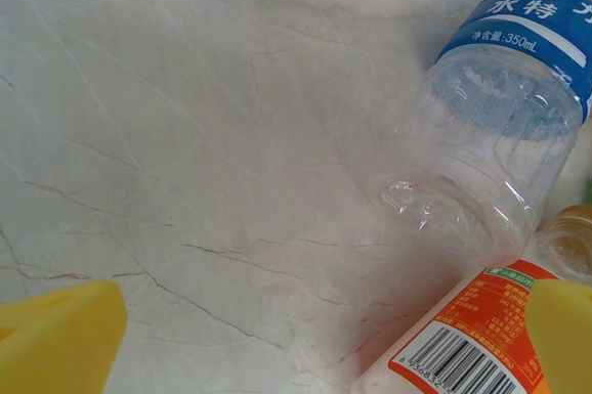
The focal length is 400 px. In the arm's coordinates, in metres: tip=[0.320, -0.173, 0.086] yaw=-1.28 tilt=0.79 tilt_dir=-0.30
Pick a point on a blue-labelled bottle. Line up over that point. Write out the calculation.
Blue-labelled bottle: at (472, 166)
Spot straight below the gripper: (237, 271)
Offset right in the picture: about 0.068 m
Offset up in the picture: about 0.037 m
Picture right, in the arm's axes = (cos(yaw), sin(yaw)) = (cos(-1.28), sin(-1.28)) = (0.287, -0.958)
Picture up, in the arm's axes = (-sin(yaw), cos(yaw)) = (0.958, 0.287)
Move = offset right * picture right + offset up * picture up = 0.068 * (0.287, -0.958) + 0.037 * (0.958, 0.287) = (0.055, -0.055) m
Target = tip + move = (0.320, -0.173) + (0.055, -0.055) = (0.375, -0.228) m
Length of the move = sqrt(0.055^2 + (-0.055)^2) = 0.078 m
Lined up before the move (within 0.02 m)? 0.078 >= 0.02, so no
